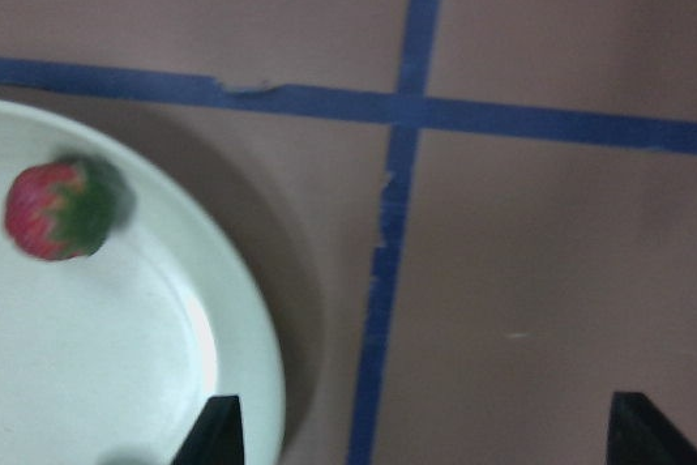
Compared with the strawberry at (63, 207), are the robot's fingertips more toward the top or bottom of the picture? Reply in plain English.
The robot's fingertips are closer to the bottom edge than the strawberry at (63, 207).
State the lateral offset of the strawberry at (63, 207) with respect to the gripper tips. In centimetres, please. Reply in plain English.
To line the gripper up with the strawberry at (63, 207), it needs to move 10.9 cm left.
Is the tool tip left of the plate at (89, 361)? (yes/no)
no
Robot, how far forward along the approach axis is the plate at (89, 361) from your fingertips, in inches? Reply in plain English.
The fingertips would draw even with the plate at (89, 361) after a forward move of 2.5 in.
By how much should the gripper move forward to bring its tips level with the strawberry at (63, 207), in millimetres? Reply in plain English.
For the fingertips to be even with the strawberry at (63, 207), the arm must advance 36 mm.
